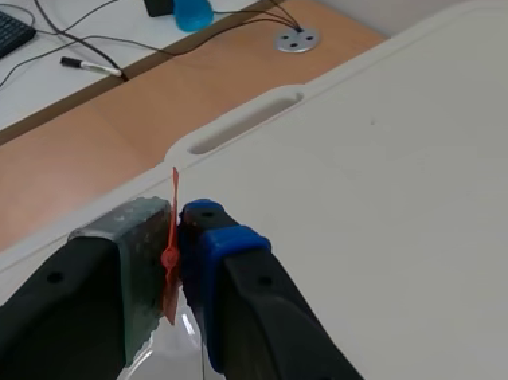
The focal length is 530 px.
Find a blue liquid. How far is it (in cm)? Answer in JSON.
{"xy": [194, 12], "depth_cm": 91.1}
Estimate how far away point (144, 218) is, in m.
0.11
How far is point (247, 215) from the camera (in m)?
0.36
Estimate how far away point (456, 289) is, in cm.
29.9
